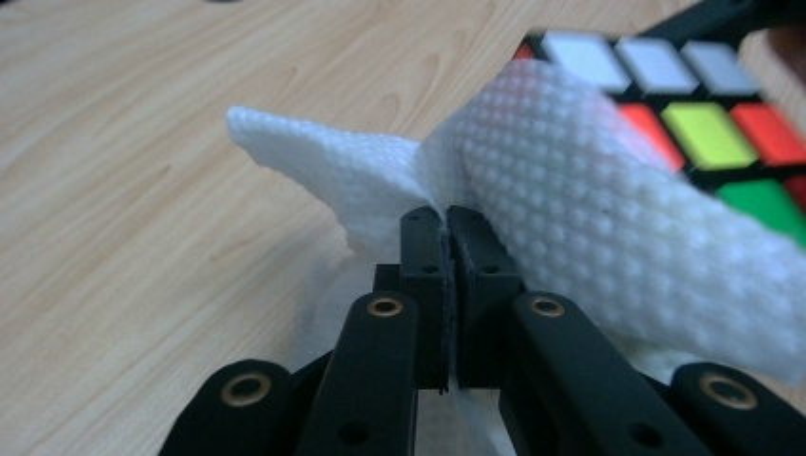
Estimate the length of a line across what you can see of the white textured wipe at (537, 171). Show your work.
Actual size ~ 3.6 cm
Edge pixels: (512, 255), (568, 74)
Size in the image = sqrt((568 - 512)**2 + (255 - 74)**2) = 189 px
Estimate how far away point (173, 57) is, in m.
0.256
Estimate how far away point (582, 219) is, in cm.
6.8
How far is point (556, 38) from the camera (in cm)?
8.0
